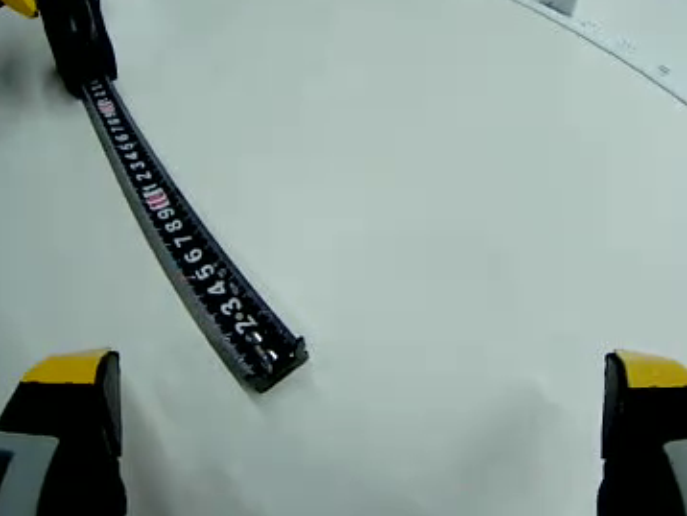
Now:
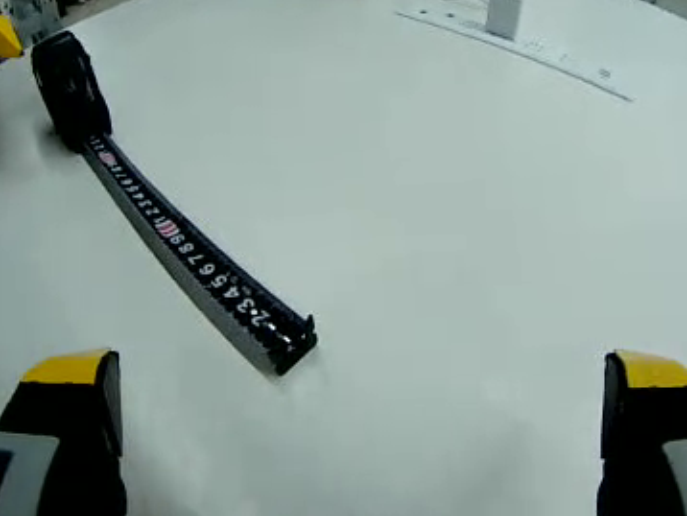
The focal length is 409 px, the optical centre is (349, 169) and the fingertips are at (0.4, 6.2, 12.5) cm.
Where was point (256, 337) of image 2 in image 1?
[238, 349]
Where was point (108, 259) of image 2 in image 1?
[93, 226]
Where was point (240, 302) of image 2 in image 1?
[226, 301]
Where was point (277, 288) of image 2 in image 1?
[265, 292]
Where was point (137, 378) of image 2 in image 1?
[134, 372]
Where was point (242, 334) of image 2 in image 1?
[224, 343]
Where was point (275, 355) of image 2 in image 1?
[255, 376]
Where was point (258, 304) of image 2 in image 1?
[244, 307]
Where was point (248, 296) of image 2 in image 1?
[235, 295]
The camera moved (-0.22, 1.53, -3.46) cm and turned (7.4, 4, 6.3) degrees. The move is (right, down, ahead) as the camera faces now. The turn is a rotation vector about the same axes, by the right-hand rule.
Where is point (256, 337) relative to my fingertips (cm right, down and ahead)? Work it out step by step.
Same point in image 1: (238, 349)
Lens distortion: significant, but it mostly cancels in the depth
Corrected for the turn = (238, 349) rotated by (-7.4, -4, -6.3) degrees = (223, 435)
Parallax in y = 435 − 337 = 98 px
Pixels from centre = 435 − 169 = 266 px
Depth = (focal length × move down − pixels from centre × move ahead) ÷ parallax = (409 × 1.53 − 266 × (-3.46)) ÷ 98 = (625.77 − (-920.36)) ÷ 98 = 1546.13 ÷ 98 = 15.8 cm
Right of the camera ≈ -3.9 cm
Down from the camera ≈ 7.1 cm
From the fingertips = (right, down, depth) − fingertips = (-3.9, 7.1, 15.8) − (0.4, 6.2, 12.5) = (-4.3, 0.9, 3.3) cm
Between the fingers? no
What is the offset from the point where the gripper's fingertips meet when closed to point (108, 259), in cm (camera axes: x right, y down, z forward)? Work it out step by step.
Same point in image 1: (93, 226)
Lens distortion: significant, but it mostly cancels in the depth
Corrected for the turn = (93, 226) rotated by (-7.4, -4, -6.3) degrees = (54, 317)
Parallax in y = 317 − 259 = 58 px
Pixels from centre = 317 − 169 = 148 px
Depth = (focal length × move down − pixels from centre × move ahead) ÷ parallax = (409 × 1.53 − 148 × (-3.46)) ÷ 58 = (625.77 − (-512.08)) ÷ 58 = 1137.85 ÷ 58 = 19.6 cm
Right of the camera ≈ -13.5 cm
Down from the camera ≈ 5.1 cm
From the fingertips = (right, down, depth) − fingertips = (-13.5, 5.1, 19.6) − (0.4, 6.2, 12.5) = (-13.9, -1.1, 7.1) cm
Between the fingers? no
